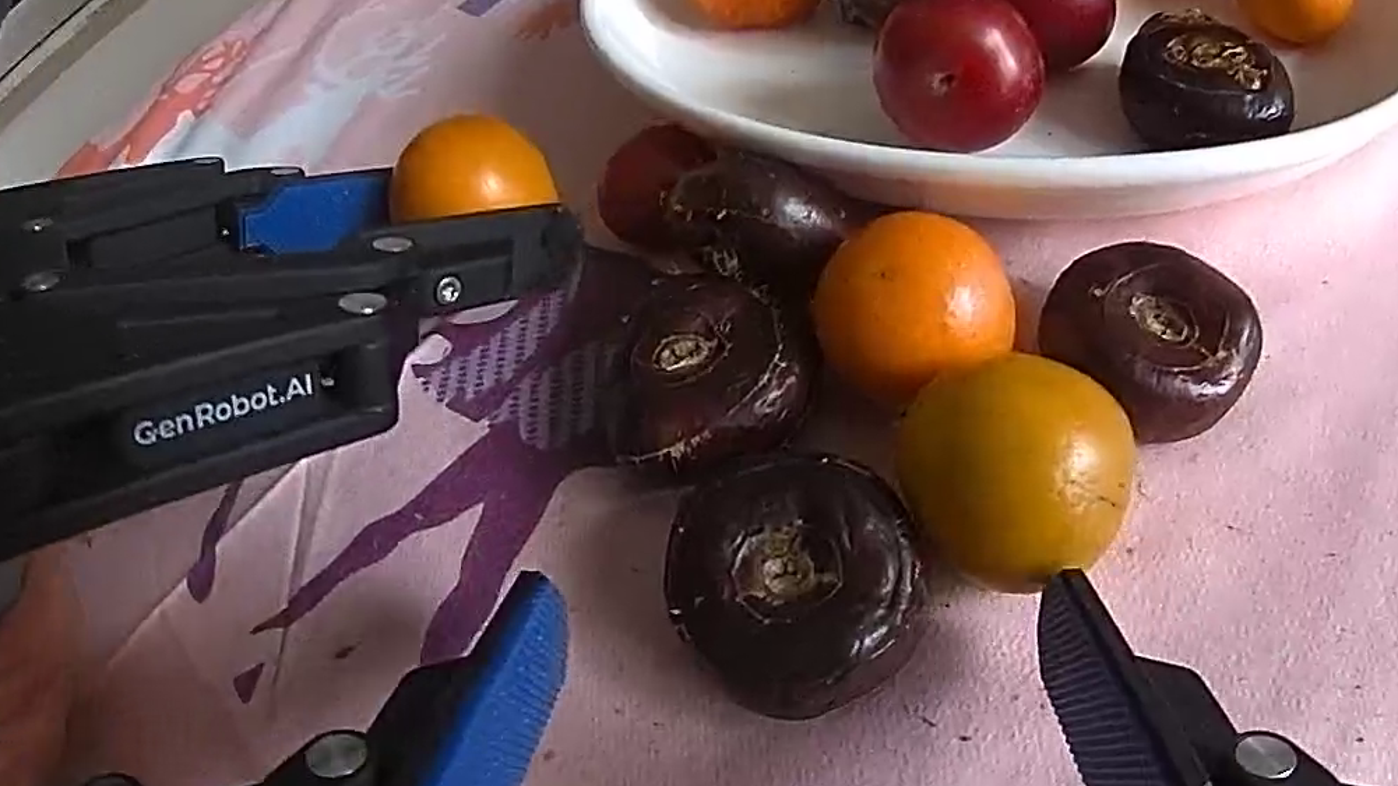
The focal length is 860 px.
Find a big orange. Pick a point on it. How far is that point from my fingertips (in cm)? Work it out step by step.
Where the fingertips would meet: at (814, 603), depth: about 12.9 cm
Big orange: at (912, 299), depth: about 14.1 cm
Forward = object depth - fingertip depth = 14.1 - 12.9 = 1.2 cm
Right of the fingertips: about 1.6 cm
Down from the fingertips: about -4.7 cm
Straight-line distance = sqrt(forward^2 + right^2 + down^2) = sqrt(1.2^2 + 1.6^2 + (-4.7)^2) = 5.1 cm
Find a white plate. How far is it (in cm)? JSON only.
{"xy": [796, 97], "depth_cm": 22.3}
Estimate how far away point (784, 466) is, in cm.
13.4
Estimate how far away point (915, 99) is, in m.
0.18
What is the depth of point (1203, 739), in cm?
7.4
